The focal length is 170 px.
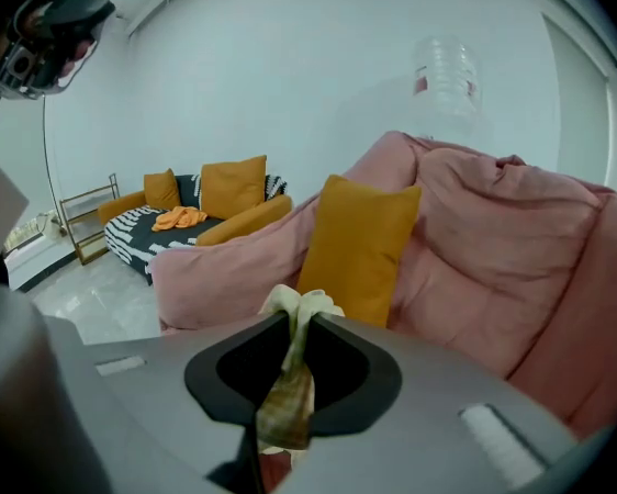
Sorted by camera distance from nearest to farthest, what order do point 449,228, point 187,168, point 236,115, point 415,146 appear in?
point 449,228, point 415,146, point 236,115, point 187,168

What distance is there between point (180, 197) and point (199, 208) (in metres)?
0.283

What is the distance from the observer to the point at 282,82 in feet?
2.206

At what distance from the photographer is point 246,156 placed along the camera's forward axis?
3.099ft

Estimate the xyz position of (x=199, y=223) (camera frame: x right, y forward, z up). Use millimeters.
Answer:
(-667, 898, 136)

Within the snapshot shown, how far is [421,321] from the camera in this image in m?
0.262

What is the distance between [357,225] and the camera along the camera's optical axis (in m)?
0.250

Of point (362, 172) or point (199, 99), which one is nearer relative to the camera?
point (362, 172)

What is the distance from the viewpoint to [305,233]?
0.341 meters

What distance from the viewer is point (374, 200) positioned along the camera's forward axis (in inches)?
9.54

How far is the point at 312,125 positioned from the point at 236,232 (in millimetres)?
687

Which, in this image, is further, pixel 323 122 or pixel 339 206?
pixel 323 122

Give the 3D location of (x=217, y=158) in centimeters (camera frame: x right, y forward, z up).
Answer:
(-65.0, 100.6, 62.7)

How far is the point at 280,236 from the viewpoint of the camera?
339 mm

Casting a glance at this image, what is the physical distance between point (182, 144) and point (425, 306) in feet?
5.756

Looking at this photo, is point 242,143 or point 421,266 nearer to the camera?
point 421,266

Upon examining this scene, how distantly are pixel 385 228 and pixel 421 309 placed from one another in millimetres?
170

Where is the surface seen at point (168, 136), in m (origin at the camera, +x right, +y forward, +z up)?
(-1.260, 1.031, 0.972)

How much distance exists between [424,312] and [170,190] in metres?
1.646

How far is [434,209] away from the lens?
277 millimetres

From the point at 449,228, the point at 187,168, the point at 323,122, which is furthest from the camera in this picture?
the point at 187,168

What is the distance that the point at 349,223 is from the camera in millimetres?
257

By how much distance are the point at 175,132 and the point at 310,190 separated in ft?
4.332
